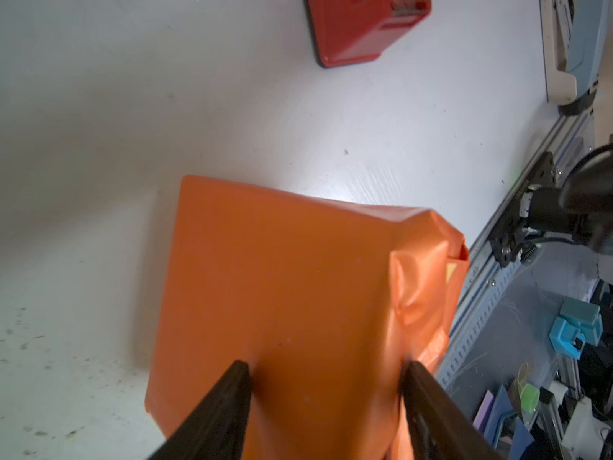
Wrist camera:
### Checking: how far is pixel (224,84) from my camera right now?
Approx. 17.2 centimeters.

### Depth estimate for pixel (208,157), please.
Approx. 17.5 centimeters.

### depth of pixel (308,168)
Approx. 20.9 centimeters.

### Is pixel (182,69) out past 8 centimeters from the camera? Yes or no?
Yes.

